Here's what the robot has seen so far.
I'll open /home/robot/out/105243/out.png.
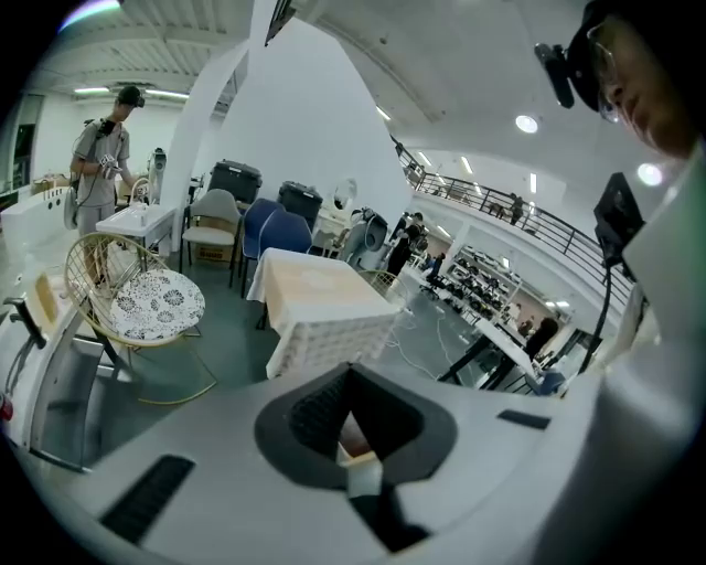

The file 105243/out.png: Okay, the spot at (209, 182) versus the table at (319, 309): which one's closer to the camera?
the table at (319, 309)
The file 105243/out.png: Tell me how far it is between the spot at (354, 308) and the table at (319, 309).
18 cm
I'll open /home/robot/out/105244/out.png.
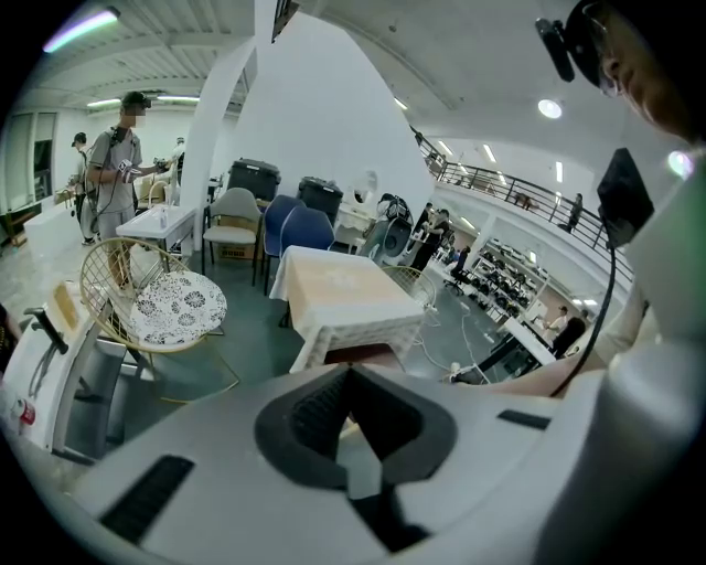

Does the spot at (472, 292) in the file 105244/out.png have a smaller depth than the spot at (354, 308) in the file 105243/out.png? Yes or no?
no
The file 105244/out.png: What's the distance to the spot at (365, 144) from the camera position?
225 cm
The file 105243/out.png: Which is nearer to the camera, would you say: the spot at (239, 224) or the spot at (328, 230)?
the spot at (239, 224)
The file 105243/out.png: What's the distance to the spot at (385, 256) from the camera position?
361 cm
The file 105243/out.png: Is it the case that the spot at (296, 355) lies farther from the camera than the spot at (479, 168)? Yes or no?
no
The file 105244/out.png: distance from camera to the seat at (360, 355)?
75 cm
